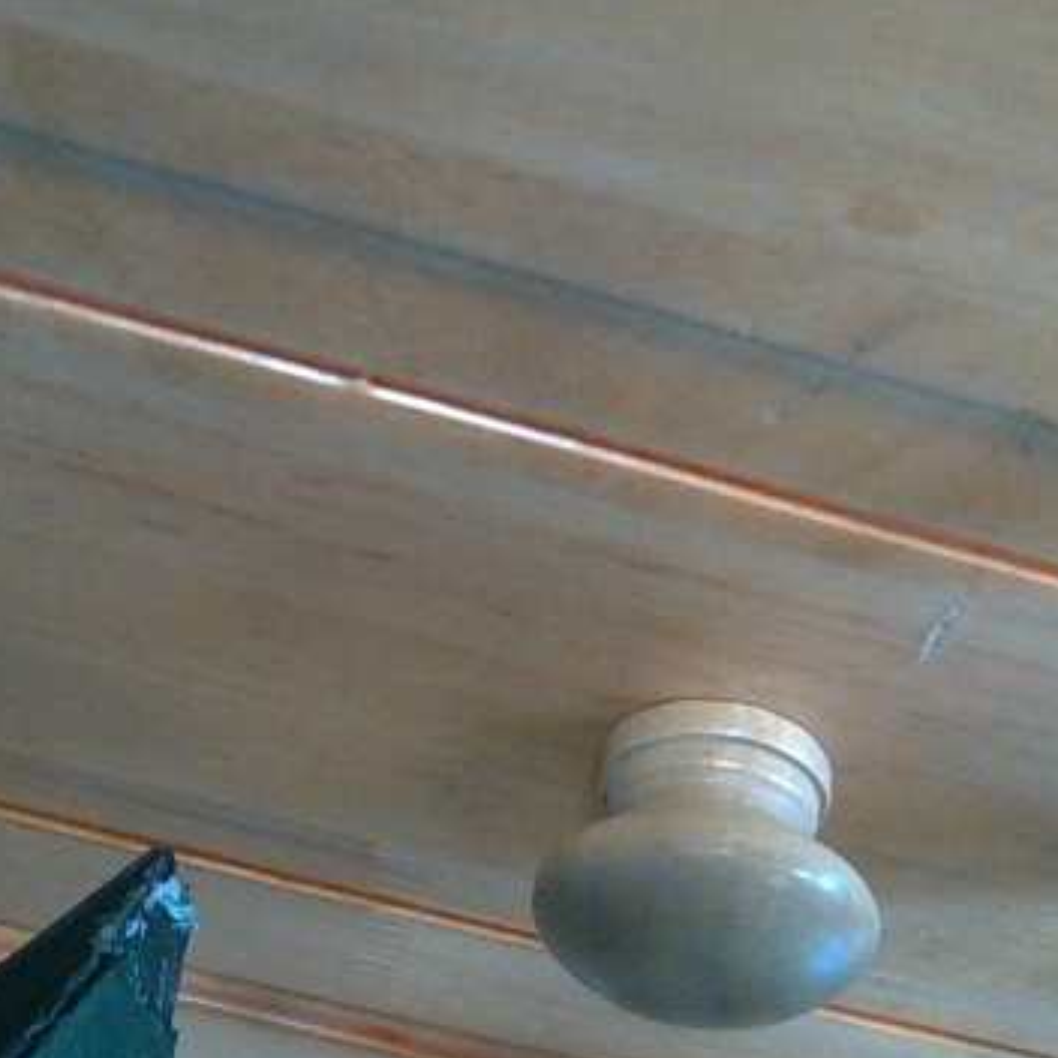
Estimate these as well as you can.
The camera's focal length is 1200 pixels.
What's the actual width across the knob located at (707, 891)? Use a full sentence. The estimated width of the knob located at (707, 891) is 2.1cm.
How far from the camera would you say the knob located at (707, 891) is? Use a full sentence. From the lens, the knob located at (707, 891) is about 7.9cm away.
